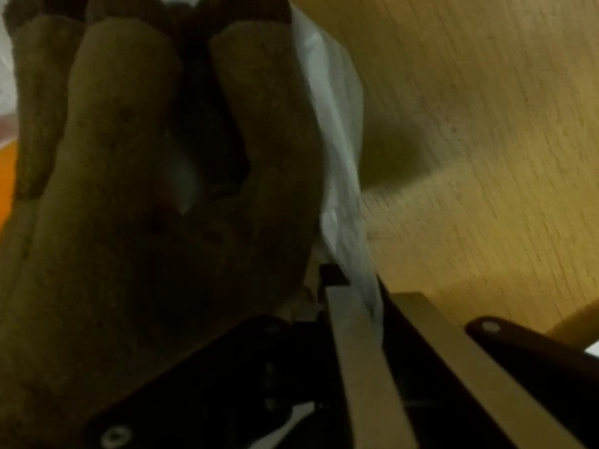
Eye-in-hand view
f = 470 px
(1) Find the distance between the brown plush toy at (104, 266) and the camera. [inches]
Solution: 4.5 inches
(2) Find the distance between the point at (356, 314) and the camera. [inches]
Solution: 4.7 inches
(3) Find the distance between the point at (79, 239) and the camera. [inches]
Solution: 4.5 inches
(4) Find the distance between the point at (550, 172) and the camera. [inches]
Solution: 8.1 inches
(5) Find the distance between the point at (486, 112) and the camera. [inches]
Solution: 7.7 inches
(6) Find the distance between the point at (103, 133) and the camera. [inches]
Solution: 4.6 inches
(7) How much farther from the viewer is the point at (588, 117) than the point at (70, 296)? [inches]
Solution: 3.4 inches
